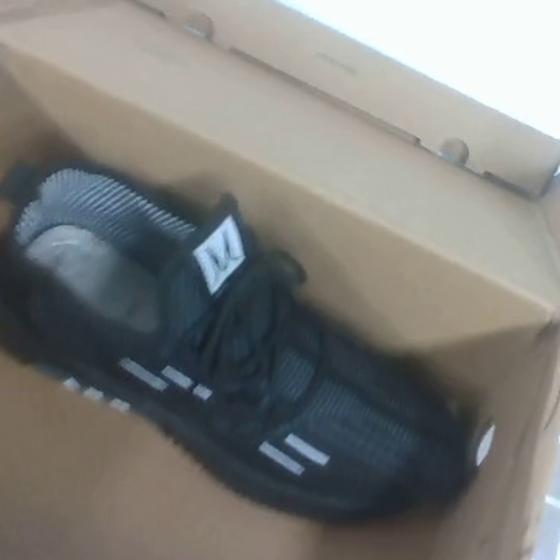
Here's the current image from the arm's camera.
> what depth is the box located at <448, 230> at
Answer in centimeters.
approx. 47 centimeters
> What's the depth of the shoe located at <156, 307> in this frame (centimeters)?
approx. 42 centimeters
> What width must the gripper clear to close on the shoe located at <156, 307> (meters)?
approx. 0.11 meters
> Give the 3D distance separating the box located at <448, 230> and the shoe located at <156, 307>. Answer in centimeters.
approx. 15 centimeters
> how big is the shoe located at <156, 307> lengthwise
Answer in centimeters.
approx. 26 centimeters
